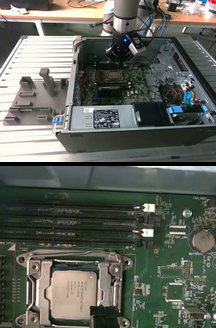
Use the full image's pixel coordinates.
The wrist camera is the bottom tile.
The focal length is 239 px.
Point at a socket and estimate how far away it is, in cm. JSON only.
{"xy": [33, 292], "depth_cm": 21.2}
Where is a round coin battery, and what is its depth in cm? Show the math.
Location: (201, 240)
Opposite edges: (191, 241), (215, 241)
Apparent size = 215 - 191 = 24 px
Actual size: about 2.2 cm
Depth = focal length * actual size / apparent size = 239 * 2.2 / 24 = 21.9 cm
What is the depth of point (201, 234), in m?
0.214
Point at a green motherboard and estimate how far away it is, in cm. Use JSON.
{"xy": [168, 259], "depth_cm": 22.0}
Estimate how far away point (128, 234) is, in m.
0.214
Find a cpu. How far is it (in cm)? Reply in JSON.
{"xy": [72, 296], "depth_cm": 21.0}
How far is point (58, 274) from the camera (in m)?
0.209
